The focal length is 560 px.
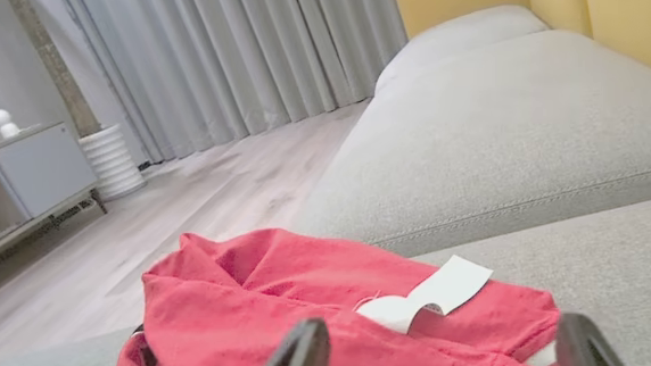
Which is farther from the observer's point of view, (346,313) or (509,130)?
(509,130)

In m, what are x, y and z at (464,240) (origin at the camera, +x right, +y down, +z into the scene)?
(0.144, 0.058, 0.573)

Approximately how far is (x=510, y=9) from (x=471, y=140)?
1793 millimetres

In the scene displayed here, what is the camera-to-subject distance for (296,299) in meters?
0.255

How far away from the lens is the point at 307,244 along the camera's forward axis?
298mm

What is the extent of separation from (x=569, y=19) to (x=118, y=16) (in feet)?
10.367

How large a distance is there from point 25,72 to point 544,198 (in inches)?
138.04

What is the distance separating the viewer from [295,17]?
380.0 cm

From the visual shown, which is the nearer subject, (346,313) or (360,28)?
(346,313)

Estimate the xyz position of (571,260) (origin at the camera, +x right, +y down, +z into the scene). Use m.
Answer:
(0.147, 0.044, 0.317)

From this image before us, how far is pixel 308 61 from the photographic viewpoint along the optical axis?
3.866m

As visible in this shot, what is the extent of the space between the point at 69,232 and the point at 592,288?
313.3cm

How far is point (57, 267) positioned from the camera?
248.4 cm

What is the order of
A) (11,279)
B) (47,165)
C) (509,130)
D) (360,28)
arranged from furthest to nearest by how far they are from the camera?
1. (360,28)
2. (47,165)
3. (11,279)
4. (509,130)

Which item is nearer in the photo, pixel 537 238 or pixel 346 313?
pixel 346 313

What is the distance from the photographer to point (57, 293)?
2130 mm

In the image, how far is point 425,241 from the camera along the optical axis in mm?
581

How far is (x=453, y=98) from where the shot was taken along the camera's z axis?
0.948m

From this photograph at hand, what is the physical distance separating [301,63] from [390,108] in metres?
2.872

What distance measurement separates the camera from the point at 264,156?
3.159 m

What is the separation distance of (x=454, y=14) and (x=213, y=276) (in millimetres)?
2795

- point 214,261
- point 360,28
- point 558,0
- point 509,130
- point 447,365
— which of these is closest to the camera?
point 447,365

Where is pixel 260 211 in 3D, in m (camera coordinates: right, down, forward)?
(-0.235, 0.112, 2.176)
